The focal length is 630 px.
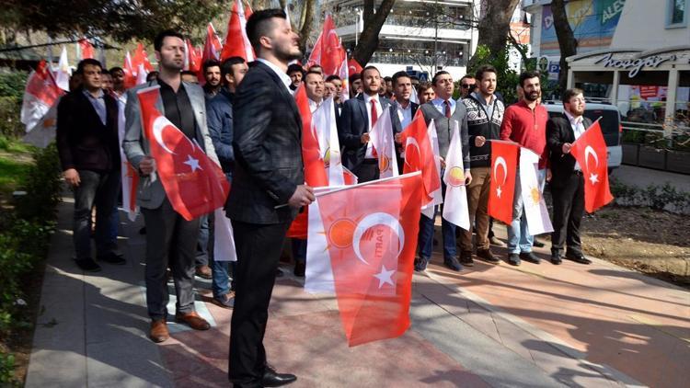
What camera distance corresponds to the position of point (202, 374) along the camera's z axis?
3.91 metres

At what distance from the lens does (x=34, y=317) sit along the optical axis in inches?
186

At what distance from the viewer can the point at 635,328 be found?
5039 mm

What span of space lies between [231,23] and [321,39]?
2.68 metres

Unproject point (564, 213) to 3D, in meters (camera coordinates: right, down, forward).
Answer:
(2.42, 0.22, 7.00)

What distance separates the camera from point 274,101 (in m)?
3.24

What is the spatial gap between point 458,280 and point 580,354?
1790 mm

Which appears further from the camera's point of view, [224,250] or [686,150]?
[686,150]

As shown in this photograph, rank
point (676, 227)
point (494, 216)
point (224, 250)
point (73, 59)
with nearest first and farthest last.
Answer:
point (224, 250) < point (494, 216) < point (676, 227) < point (73, 59)

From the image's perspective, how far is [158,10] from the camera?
5.58 meters

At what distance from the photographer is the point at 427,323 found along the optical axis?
493 centimetres

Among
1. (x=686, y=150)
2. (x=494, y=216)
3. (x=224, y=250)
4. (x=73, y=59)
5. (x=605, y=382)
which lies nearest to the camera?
(x=605, y=382)

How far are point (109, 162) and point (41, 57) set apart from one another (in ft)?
6.73

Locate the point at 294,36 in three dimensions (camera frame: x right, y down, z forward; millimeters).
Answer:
(-266, -838, 3367)

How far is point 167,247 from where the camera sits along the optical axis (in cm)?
443

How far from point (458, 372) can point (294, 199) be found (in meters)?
1.69

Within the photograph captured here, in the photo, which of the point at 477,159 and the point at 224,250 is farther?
the point at 477,159

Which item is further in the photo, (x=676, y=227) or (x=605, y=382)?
(x=676, y=227)

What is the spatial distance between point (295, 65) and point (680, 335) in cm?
504

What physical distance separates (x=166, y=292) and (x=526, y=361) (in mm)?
2532

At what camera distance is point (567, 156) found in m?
6.94

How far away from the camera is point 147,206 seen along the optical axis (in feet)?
14.1

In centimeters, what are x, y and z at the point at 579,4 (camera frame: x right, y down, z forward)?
(1502, -1219, 4069)
